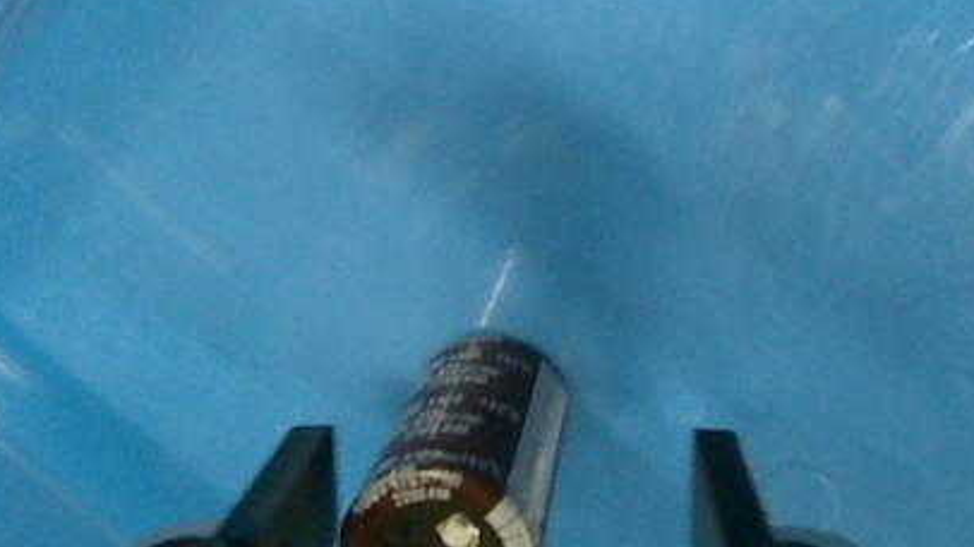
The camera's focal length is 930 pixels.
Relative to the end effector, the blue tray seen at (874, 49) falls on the right.
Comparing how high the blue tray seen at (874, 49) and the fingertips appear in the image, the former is higher.
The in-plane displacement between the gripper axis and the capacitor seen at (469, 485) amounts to 0.004 meters left and 0.016 meters up.
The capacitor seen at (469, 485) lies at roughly 0.136 meters from the camera.
